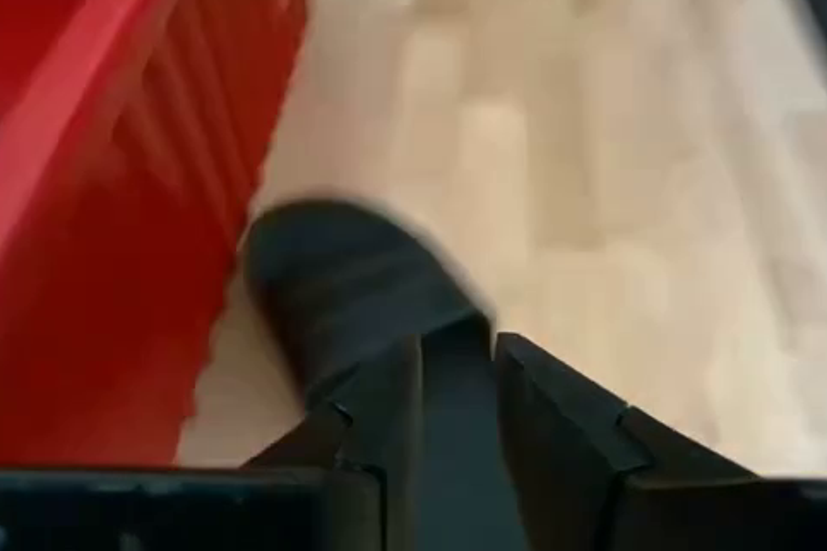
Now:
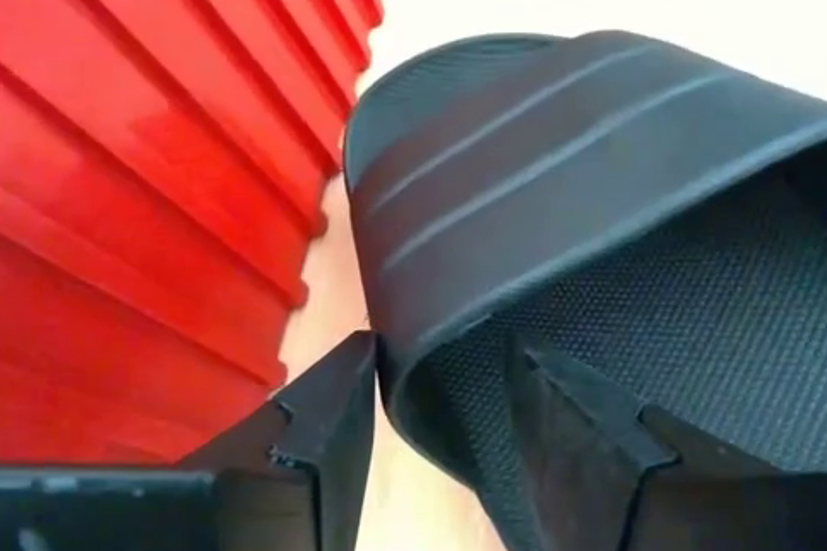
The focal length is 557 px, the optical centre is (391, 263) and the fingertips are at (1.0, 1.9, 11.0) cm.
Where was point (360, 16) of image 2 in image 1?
[256, 145]
